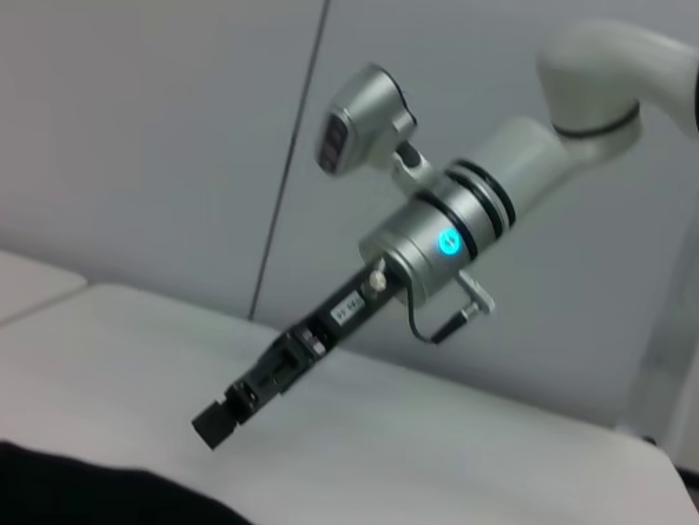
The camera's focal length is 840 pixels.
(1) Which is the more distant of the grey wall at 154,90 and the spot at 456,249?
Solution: The grey wall at 154,90
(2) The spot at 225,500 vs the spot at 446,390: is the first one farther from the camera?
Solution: No
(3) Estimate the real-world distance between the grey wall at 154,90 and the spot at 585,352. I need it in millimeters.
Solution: 512 millimeters
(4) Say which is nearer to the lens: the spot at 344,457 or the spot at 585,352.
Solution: The spot at 344,457
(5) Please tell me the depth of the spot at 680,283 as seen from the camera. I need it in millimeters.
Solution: 2172 millimeters
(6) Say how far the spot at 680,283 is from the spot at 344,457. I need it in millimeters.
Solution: 1768 millimeters
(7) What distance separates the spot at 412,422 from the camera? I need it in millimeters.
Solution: 712 millimeters
